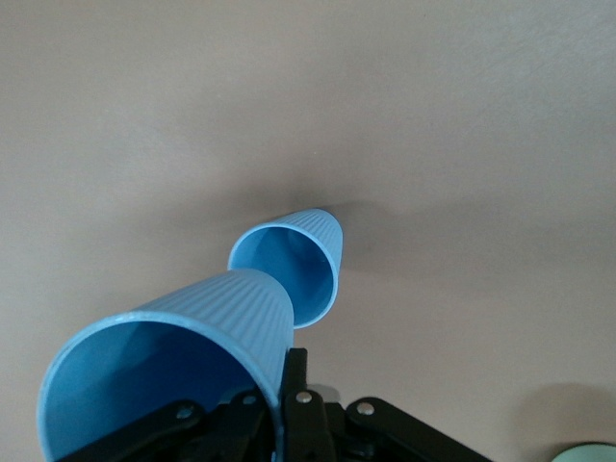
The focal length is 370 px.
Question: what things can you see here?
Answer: two blue cups, a black gripper, part of a pale green object

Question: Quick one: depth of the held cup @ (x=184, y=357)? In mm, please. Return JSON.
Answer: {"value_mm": 187}

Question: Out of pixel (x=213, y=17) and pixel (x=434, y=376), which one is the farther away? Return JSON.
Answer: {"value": "pixel (x=434, y=376)"}

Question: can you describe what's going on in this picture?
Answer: a black gripper has hold of a blue ribbed cup in the lower left, and another blue cup lies just beyond it. the surface behind them is plain and greyish beige with soft shadows. a bit of a pale green object peeks in at the bottom right corner.

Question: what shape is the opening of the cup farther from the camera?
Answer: round

